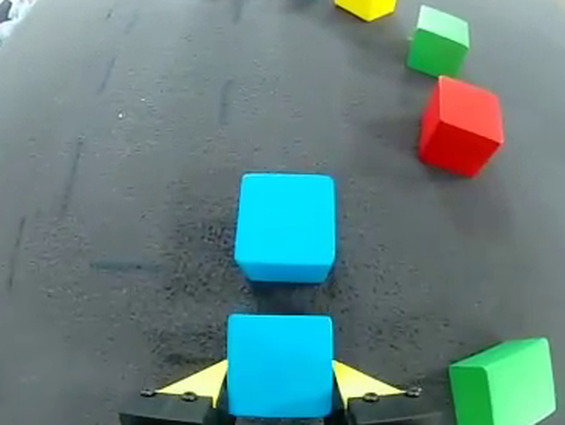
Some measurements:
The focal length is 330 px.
How far from the point at (x=366, y=292) is the red cube at (x=459, y=125), in inches? Digits only. 3.0
The red cube at (x=459, y=125) closer than 6.7 inches to the lens? Reply YES or NO. YES
Work out how far the point at (x=196, y=214) is from the camera's viewpoint. Answer in inches. Digits only. 5.3
Estimate, in the real 3D scene, the distance from the point at (x=196, y=214) to the point at (x=144, y=257). Answer in inches. Digits only. 1.2
Could you estimate how far the point at (x=366, y=292) is from the camera, in inches? Digits only. 4.7
Camera-to-point at (x=50, y=377) range, in inches? Digits only. 4.2
